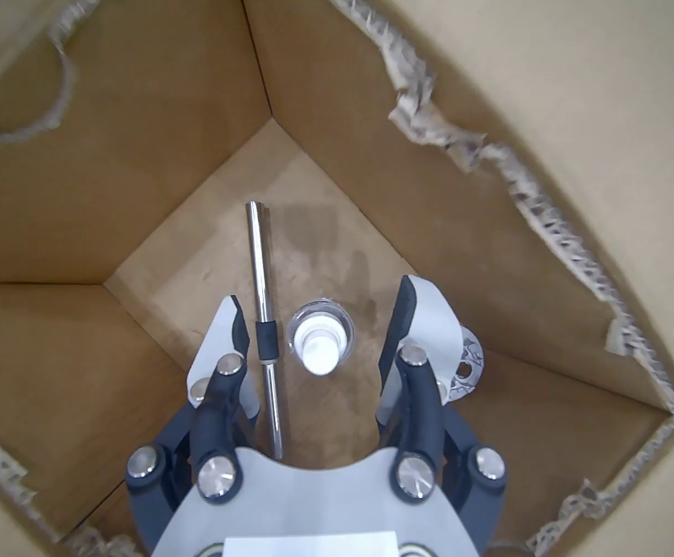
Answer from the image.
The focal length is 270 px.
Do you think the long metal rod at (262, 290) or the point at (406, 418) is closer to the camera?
the point at (406, 418)
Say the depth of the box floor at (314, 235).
9.9 in
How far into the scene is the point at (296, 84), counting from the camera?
6.5 in
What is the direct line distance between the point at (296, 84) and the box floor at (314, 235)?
4.8 in
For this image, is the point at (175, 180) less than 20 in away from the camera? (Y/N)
Y
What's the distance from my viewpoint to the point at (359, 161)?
7.0 in
